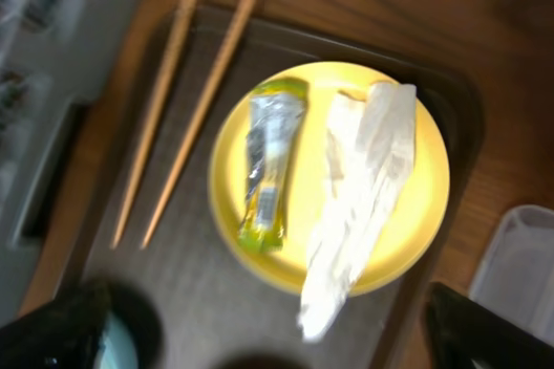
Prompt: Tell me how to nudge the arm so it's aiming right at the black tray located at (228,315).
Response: Left: 3.0 centimeters, down: 15.5 centimeters

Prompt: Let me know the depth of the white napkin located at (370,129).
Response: Around 26.5 centimeters

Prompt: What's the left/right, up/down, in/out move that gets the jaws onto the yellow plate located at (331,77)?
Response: Right: 5.5 centimeters, up: 3.8 centimeters, forward: 21.9 centimeters

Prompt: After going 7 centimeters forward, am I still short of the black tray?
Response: Yes

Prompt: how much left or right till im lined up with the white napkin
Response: Right: 8.4 centimeters

